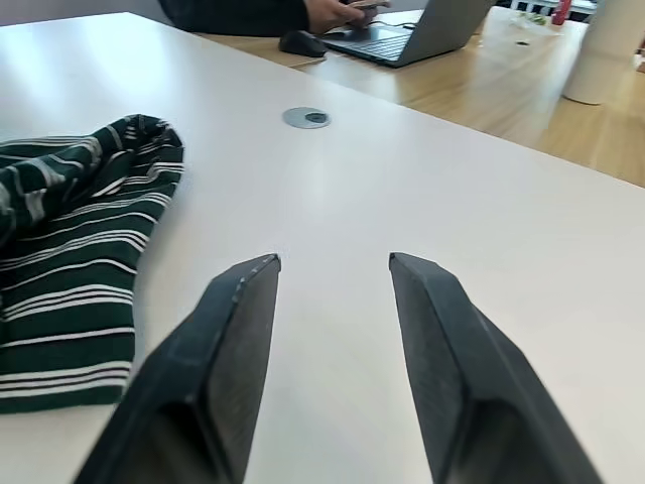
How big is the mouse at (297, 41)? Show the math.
Real size ≈ 9.1 cm
Endpoints: (280, 39), (326, 47)
Size in pixels = √((326 - 280)² + (47 - 39)²) = 47 px
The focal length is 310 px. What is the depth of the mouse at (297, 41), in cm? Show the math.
Distance = focal length × real size / size in pixels = 310 × 9.1 / 47 = 60.0 cm
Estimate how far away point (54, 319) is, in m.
0.149
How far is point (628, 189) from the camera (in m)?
0.308
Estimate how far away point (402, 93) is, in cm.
48.3
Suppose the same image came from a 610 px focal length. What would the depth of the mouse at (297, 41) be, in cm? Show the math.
Distance = focal length × real size / size in pixels = 610 × 9.1 / 47 = 118.1 cm
